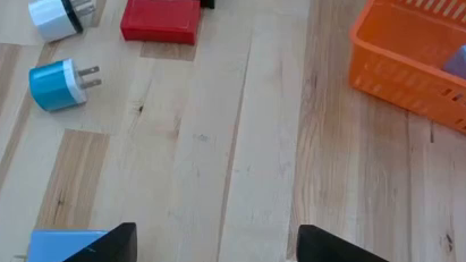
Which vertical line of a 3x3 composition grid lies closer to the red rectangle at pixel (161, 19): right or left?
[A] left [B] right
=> [A] left
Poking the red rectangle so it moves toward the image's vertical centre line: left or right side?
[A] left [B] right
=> [A] left
